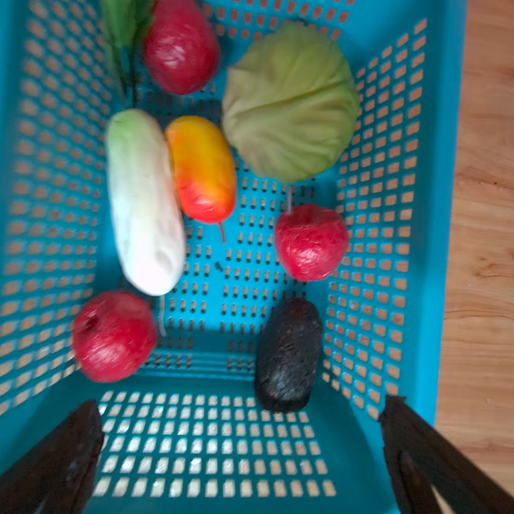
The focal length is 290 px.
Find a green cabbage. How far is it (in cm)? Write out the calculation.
Position in the image: (290, 99)
Edge pixels: (229, 141), (350, 70)
Apparent span = √((350 − 229)² + (141 − 70)²) = 140 px
True span ≈ 9.4 cm
Depth = focal length × true span ÷ apparent span = 290 × 9.4 ÷ 140 = 19.5 cm
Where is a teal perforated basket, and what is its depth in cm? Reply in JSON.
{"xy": [198, 452], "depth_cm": 19.6}
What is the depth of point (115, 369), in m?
0.199
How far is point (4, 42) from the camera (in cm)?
14.6
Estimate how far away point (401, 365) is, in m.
0.182
